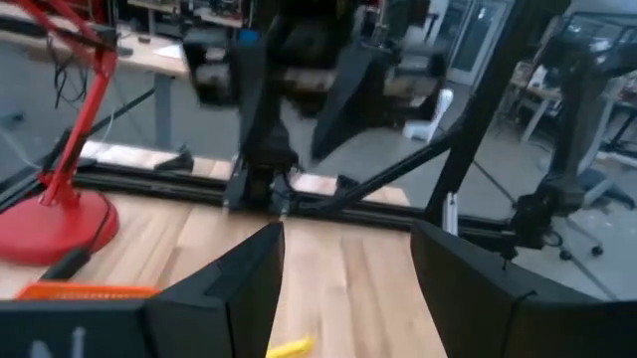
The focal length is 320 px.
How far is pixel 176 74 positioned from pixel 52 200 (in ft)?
4.375

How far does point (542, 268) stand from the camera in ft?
6.698

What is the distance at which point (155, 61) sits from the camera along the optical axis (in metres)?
1.649

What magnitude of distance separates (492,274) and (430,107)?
0.602 feet

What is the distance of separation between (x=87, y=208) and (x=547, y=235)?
894mm

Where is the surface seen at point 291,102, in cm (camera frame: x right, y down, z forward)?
(-2.4, -6.3, 25.6)

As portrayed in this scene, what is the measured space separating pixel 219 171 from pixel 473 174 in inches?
122.86

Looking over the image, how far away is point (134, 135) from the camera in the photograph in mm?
2483

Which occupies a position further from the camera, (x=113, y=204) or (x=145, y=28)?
(x=145, y=28)

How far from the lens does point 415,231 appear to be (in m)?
0.104

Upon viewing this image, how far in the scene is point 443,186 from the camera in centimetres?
62.6

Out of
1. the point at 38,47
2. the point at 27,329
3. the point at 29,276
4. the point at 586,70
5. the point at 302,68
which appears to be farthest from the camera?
the point at 38,47

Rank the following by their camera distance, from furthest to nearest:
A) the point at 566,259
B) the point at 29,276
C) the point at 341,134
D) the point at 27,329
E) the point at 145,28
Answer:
1. the point at 145,28
2. the point at 566,259
3. the point at 29,276
4. the point at 341,134
5. the point at 27,329

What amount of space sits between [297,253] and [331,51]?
1.298ft

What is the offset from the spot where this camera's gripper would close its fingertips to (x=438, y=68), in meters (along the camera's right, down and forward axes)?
(0.066, -0.093, 0.100)

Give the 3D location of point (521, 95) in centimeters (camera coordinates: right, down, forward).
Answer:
(286.2, -123.2, 457.6)

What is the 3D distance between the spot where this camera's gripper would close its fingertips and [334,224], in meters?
0.540

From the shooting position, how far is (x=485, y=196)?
2.897 meters

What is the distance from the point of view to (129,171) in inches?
24.60

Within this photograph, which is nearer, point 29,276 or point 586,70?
point 29,276

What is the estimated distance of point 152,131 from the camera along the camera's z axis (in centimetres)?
248.7

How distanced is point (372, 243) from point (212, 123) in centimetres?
265.4

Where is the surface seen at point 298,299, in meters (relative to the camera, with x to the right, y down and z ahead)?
(-0.033, 0.171, 0.466)

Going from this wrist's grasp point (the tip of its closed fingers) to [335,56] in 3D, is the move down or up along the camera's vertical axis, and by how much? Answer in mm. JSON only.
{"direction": "up", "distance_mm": 105}

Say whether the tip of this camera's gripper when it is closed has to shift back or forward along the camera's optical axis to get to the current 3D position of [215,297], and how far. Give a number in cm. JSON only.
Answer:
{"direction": "back", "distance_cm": 5.2}

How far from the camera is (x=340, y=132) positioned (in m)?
0.195

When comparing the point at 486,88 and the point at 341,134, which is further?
the point at 486,88
